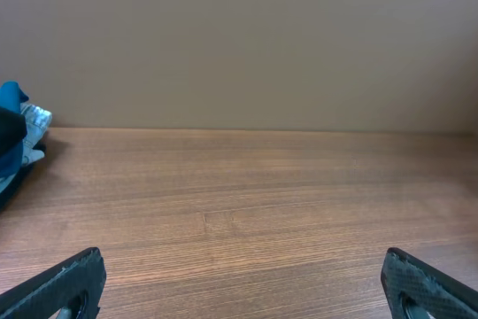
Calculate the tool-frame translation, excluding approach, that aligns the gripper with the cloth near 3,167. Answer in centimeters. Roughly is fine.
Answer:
Left by 29 cm, down by 9 cm.
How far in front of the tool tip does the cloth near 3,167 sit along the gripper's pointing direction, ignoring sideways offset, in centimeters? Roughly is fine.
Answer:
23 cm.
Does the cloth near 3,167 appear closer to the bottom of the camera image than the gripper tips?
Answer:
No.
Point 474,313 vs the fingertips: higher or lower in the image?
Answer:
Lower.
